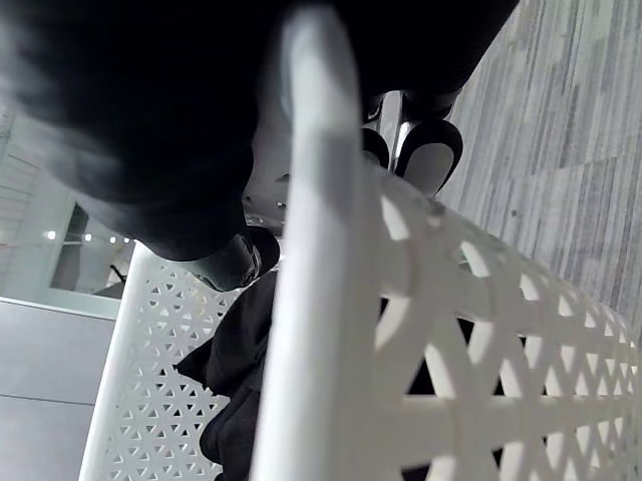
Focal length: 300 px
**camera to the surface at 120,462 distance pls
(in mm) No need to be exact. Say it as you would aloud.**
Two hundred millimetres.

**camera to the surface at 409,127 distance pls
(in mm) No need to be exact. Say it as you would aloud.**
Ninety-nine millimetres.

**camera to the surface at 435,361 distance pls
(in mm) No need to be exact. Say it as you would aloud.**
Sixty-one millimetres.

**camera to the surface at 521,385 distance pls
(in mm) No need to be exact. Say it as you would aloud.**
Eighty-one millimetres.

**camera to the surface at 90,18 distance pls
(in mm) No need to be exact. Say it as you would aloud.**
Thirty-five millimetres.

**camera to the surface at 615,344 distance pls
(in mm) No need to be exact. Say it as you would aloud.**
One hundred thirty-six millimetres.

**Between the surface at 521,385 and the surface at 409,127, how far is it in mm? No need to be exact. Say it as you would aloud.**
Eighty-two millimetres.

